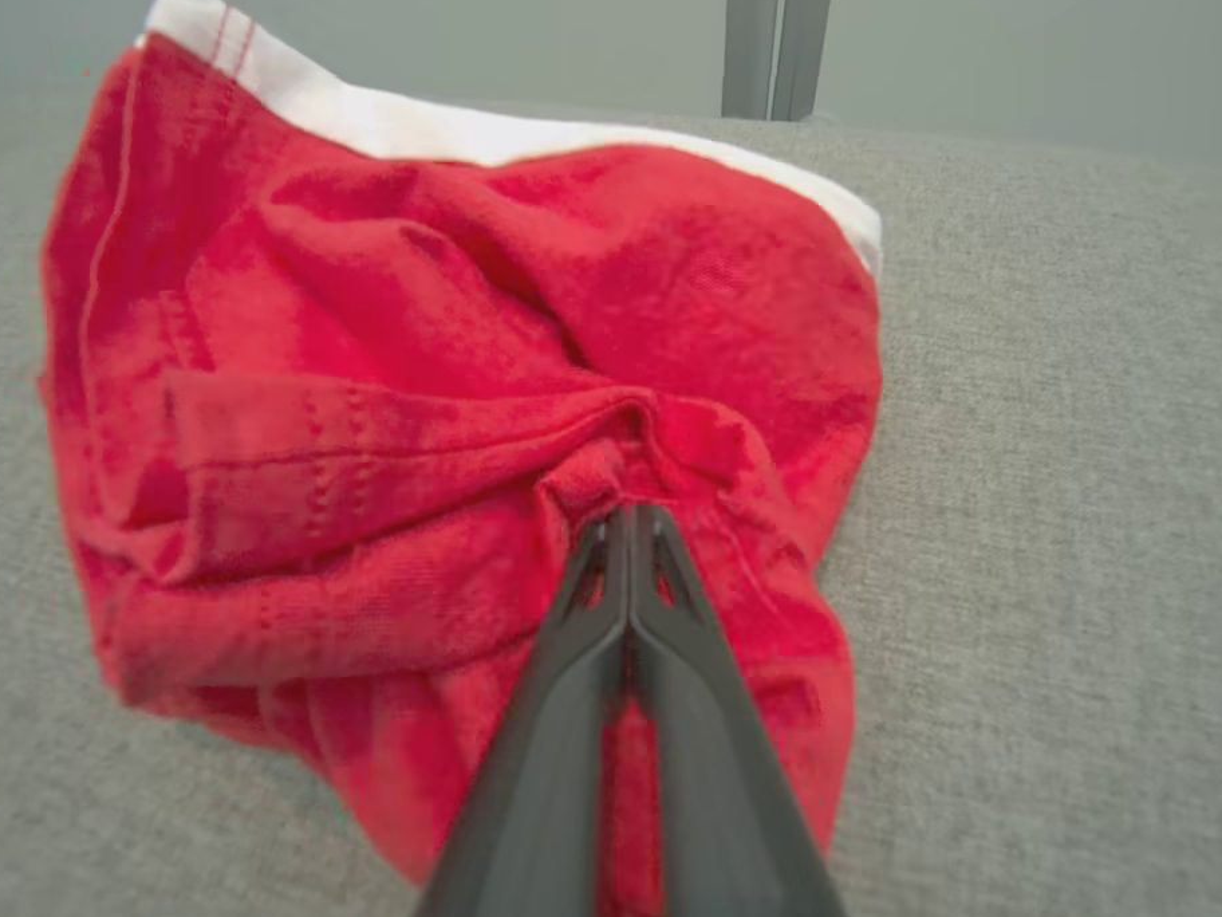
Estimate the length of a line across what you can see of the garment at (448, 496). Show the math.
Physical size ≈ 13.3 cm
Opposite edges: (356, 815), (557, 122)
Apparent size = sqrt((557 - 356)^2 + (815 - 122)^2) = 722 px
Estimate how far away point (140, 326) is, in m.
0.108
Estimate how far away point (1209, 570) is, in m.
0.120
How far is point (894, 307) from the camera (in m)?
0.170
